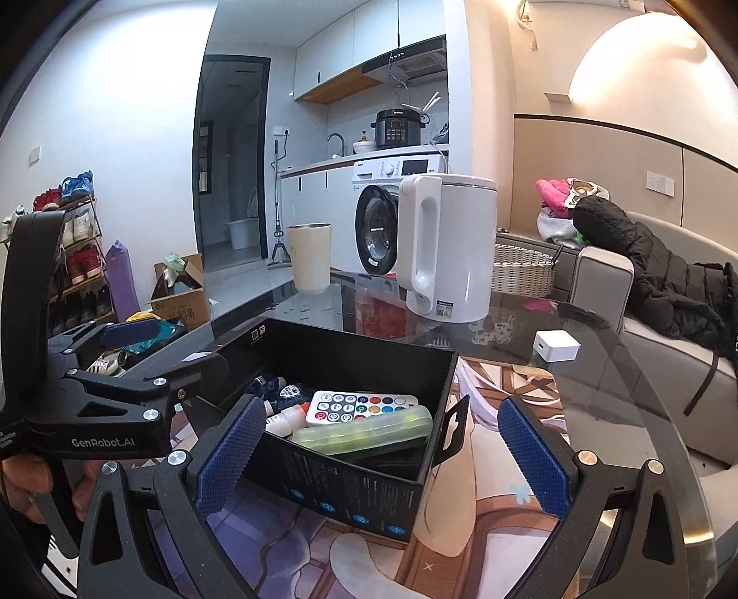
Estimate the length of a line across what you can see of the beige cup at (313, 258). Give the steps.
Physical span ~ 7.2 cm
Edges: (291, 258), (330, 258)
Span in the image = 330 - 291 = 39 px
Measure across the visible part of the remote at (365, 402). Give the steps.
Physical span ~ 8.6 cm
Edges: (309, 409), (416, 397)
Span in the image = sqrt((416 - 309)**2 + (409 - 397)**2) = 108 px
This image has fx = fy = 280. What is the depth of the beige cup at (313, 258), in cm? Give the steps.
Depth = focal length * physical span / span in the image = 280 * 7.2 / 39 = 51.7 cm
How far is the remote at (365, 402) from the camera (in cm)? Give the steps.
Depth = focal length * physical span / span in the image = 280 * 8.6 / 108 = 22.3 cm
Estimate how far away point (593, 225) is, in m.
0.776
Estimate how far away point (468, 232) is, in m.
0.377
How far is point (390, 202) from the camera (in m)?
1.224
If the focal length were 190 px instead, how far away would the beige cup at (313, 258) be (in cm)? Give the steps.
Depth = focal length * physical span / span in the image = 190 * 7.2 / 39 = 35.1 cm
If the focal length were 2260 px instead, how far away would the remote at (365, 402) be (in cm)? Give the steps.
Depth = focal length * physical span / span in the image = 2260 * 8.6 / 108 = 180.0 cm
